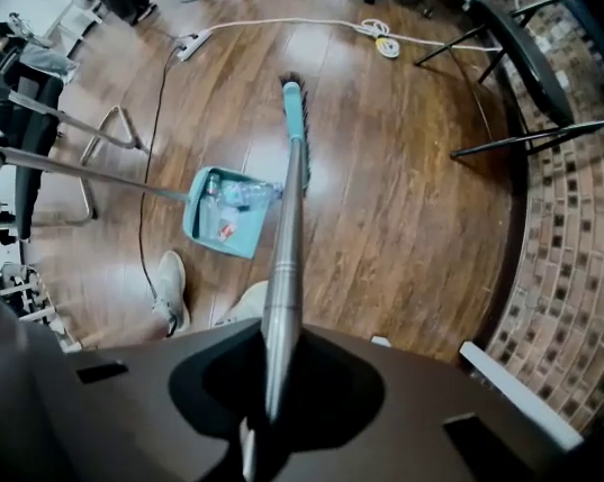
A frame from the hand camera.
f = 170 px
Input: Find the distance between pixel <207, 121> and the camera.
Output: about 48.2 centimetres
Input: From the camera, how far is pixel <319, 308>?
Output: about 55.5 centimetres
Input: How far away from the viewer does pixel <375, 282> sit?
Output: about 54.4 centimetres
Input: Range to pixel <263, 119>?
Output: about 48.5 centimetres
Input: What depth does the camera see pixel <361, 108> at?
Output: about 48.0 centimetres
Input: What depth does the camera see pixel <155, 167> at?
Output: about 50.1 centimetres
